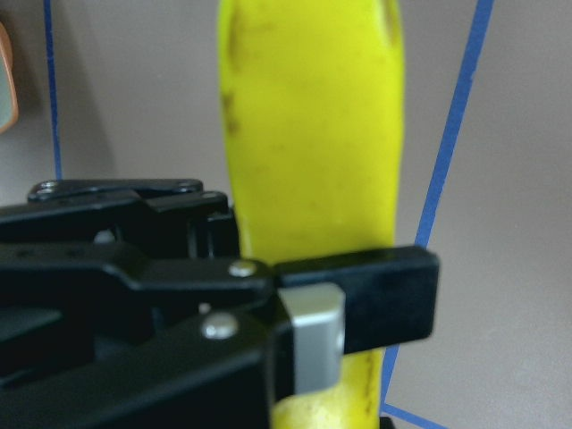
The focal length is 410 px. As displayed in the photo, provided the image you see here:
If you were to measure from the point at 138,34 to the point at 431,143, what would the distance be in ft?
0.923

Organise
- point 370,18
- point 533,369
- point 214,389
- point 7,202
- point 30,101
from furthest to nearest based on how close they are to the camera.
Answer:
point 7,202 → point 30,101 → point 533,369 → point 370,18 → point 214,389

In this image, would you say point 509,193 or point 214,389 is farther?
point 509,193

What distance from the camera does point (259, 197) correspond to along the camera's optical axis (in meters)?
0.105

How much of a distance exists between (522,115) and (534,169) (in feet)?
0.124

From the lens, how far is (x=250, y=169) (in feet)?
0.337

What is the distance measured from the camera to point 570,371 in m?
0.307

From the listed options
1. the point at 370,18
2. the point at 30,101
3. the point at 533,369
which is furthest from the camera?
the point at 30,101

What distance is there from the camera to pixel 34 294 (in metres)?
0.081

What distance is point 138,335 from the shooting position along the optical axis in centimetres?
8.5

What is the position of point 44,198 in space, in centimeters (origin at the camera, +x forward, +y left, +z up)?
(11.6, 6.8, 0.4)

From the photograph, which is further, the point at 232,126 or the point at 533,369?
the point at 533,369

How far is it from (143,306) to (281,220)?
39mm

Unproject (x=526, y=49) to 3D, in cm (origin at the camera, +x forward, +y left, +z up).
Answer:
(26.4, -15.5, 10.5)

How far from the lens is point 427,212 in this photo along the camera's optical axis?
31.9cm

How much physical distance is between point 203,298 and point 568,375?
338 millimetres

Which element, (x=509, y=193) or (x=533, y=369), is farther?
(x=533, y=369)

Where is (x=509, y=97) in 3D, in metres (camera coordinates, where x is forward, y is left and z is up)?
(0.276, -0.150, 0.077)

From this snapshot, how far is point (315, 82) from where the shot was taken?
0.093 meters

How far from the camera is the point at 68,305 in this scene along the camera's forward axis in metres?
0.083

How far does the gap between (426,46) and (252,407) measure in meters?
0.284

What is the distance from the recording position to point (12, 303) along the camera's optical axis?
0.082 metres

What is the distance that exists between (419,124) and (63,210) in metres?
0.261
